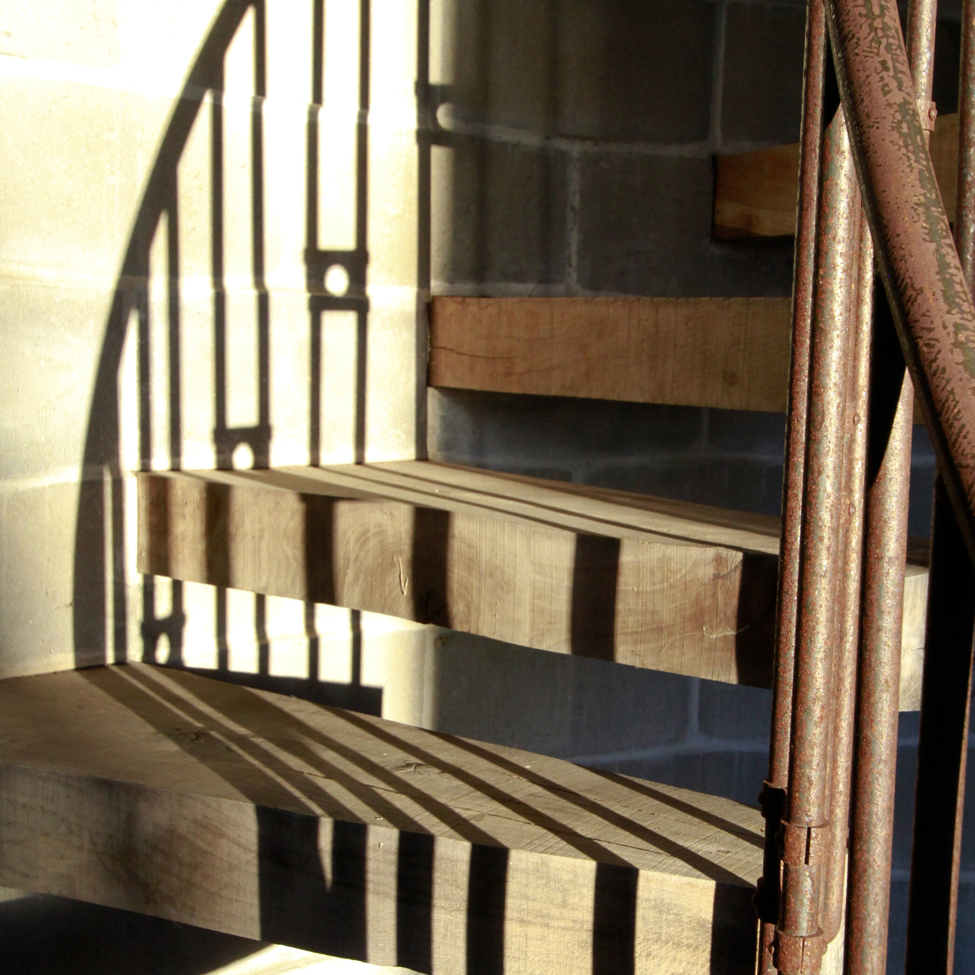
What's the camera depth reading for the wooden stair tread located at <488, 558>? From the lens, the wooden stair tread located at <488, 558> is about 1.96 m away.
What's the camera depth reading for the rusty metal pole located at <806, 793>? From the lens, the rusty metal pole located at <806, 793> is about 1.58 m away.
What's the camera depth reading for the grey cinder block located at <572, 57>? From the lens, the grey cinder block located at <572, 57> is about 2.66 m away.
